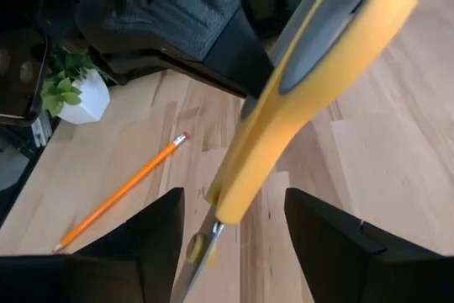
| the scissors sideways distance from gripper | 1 inch right. |
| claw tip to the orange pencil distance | 8 inches. |
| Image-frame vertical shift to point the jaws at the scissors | Up. |
